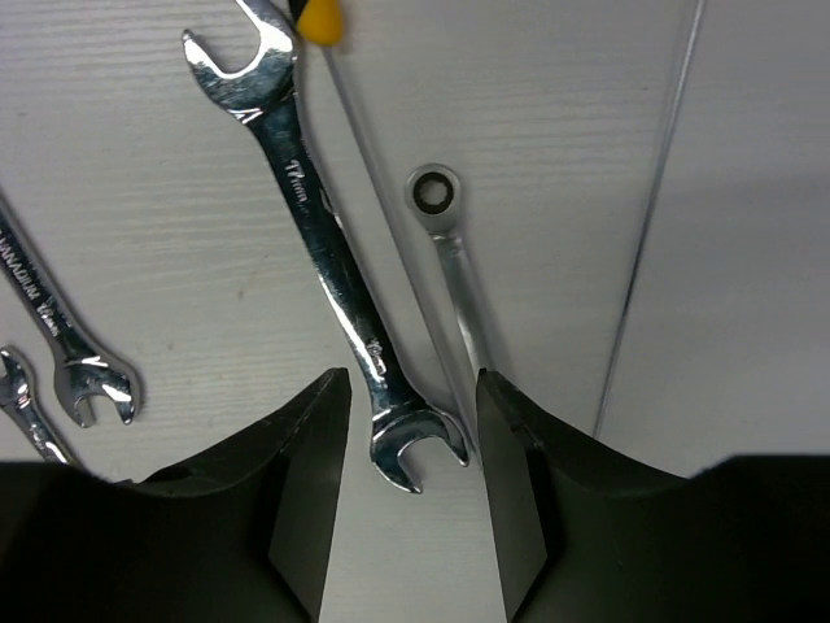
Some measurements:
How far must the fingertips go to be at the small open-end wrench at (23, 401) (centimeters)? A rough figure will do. 16 cm.
